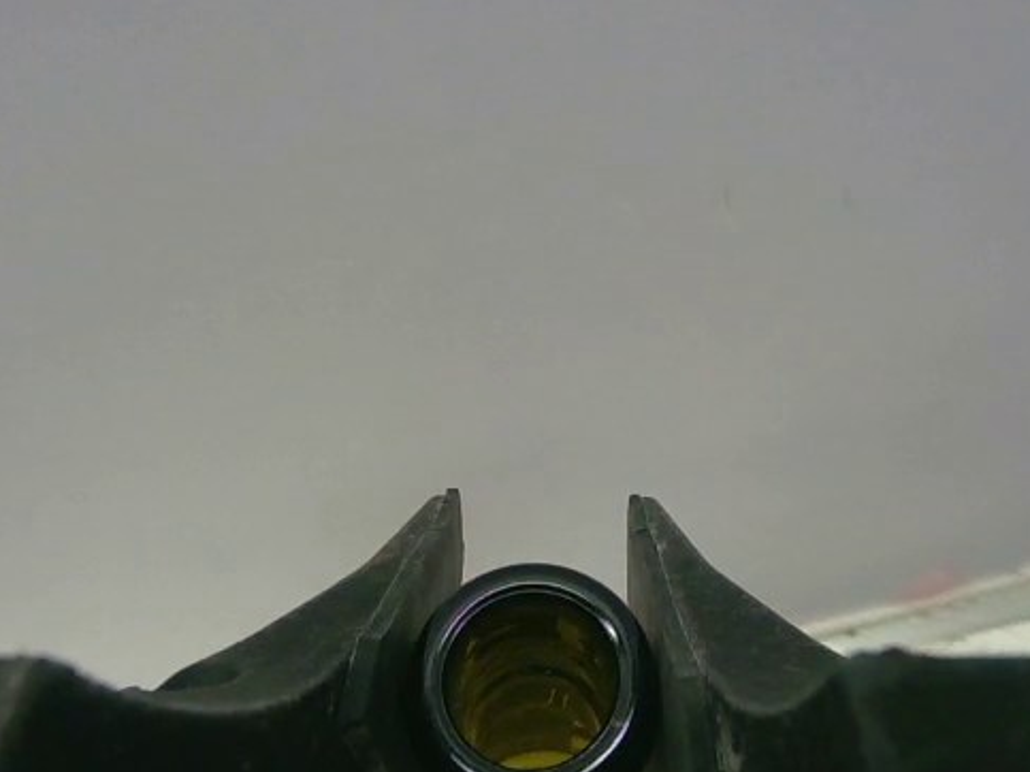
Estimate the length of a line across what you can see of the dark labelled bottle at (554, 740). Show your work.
Real size ≈ 2.8 cm
Opposite edges: (419, 740), (653, 740)
Size in pixels = 653 - 419 = 234 px
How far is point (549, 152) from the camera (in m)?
0.20
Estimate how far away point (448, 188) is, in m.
0.20
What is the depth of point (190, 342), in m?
0.23
